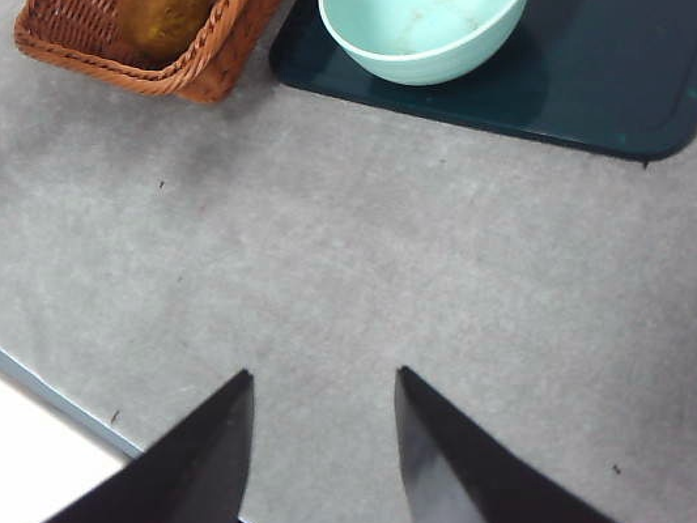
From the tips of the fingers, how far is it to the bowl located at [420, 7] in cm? 32.4cm
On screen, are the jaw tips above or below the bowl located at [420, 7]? below
